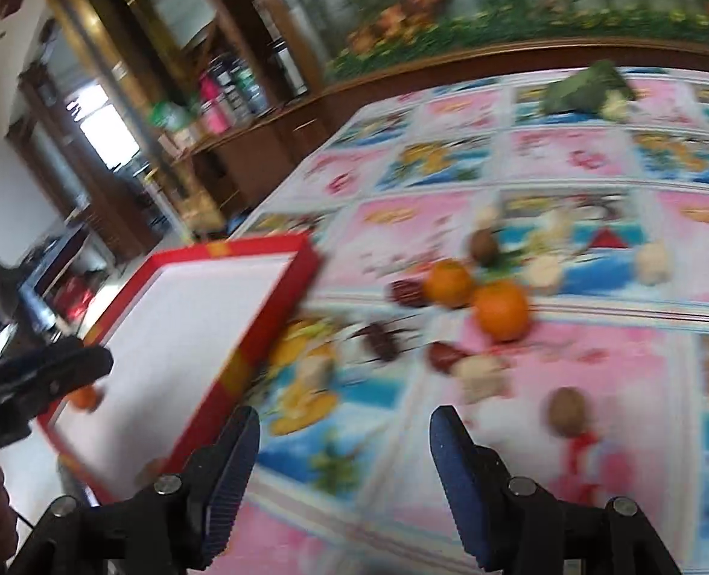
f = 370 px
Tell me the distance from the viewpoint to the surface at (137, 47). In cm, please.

Roughly 155.8 centimeters from the viewpoint.

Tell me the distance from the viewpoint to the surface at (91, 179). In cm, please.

Roughly 286.5 centimeters from the viewpoint.

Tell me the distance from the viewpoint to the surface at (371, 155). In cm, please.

Roughly 49.0 centimeters from the viewpoint.

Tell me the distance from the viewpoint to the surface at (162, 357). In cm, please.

Roughly 30.2 centimeters from the viewpoint.

